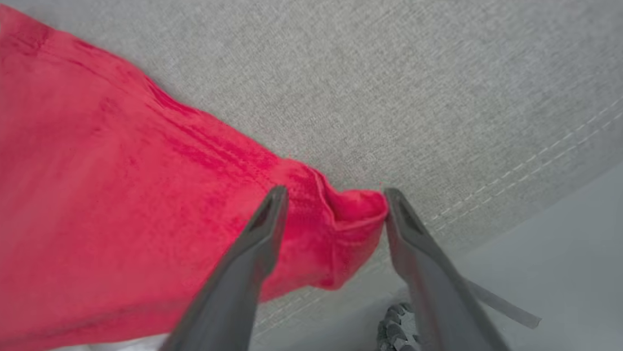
[request] Of the two, point 487,63 and point 85,280, which one is farther back? Tell me briefly.
[reply] I'd go with point 85,280.
[request] From the camera, how far is the garment located at 105,181? Tell me briefly.
[reply] The camera is 7 inches from the garment located at 105,181.
[request] how far away is point 74,116 from the camera in this shot
Tell me briefly.
[reply] Around 7 inches.
[request] How much distance separates the camera from point 122,272? Tell me briefly.
[reply] About 7 inches.
[request] Estimate the distance that separates point 243,96 and point 122,272. Tell me briefly.
[reply] Close to 5 inches.
[request] I need the actual distance from the garment located at 105,181 to point 392,15, not the on-screen one. Tell me briefly.
[reply] The distance is about 8 inches.
